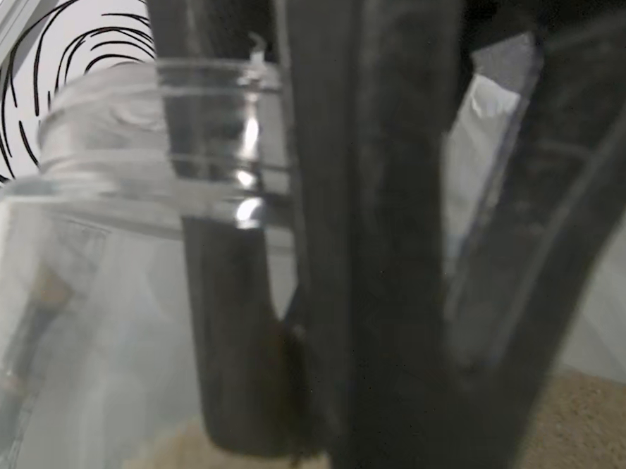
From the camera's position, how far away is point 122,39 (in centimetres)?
51.7

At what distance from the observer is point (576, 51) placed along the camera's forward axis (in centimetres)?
6.8

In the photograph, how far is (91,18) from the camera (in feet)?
1.585

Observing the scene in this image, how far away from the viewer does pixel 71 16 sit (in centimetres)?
46.3
